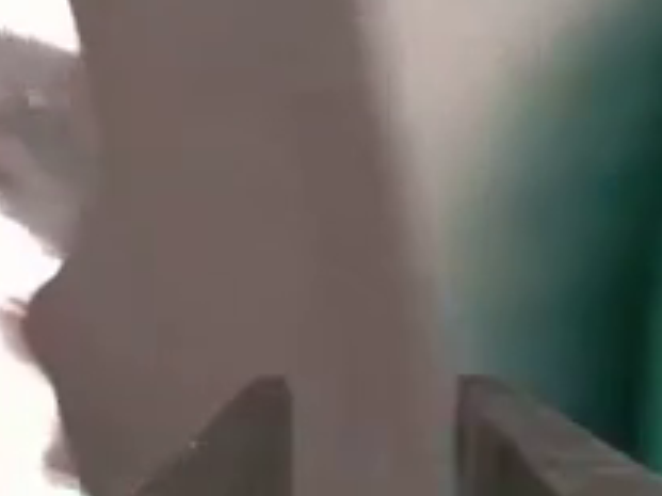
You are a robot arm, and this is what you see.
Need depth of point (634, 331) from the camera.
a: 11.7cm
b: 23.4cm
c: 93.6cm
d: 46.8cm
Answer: b: 23.4cm
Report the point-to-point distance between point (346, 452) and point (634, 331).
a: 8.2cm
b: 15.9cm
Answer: a: 8.2cm
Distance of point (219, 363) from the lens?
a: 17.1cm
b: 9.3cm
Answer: a: 17.1cm
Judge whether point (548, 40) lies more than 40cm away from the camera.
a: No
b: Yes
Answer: a: No
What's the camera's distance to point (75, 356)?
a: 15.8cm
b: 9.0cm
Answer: a: 15.8cm
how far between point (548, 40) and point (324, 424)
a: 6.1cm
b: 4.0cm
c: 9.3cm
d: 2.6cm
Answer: c: 9.3cm
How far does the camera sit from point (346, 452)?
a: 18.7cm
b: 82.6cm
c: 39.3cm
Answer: a: 18.7cm
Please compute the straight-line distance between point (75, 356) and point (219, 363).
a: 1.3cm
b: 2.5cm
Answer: b: 2.5cm
